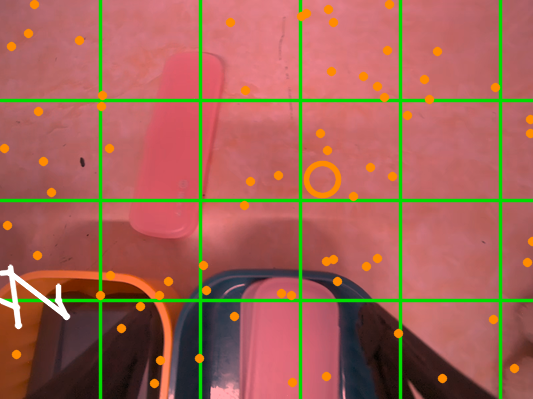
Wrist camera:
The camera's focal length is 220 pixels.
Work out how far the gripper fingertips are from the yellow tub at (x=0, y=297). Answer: around 24.1 cm
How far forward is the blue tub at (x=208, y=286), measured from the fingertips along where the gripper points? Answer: around 7.1 cm
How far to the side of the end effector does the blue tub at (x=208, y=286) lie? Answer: 4.1 cm left
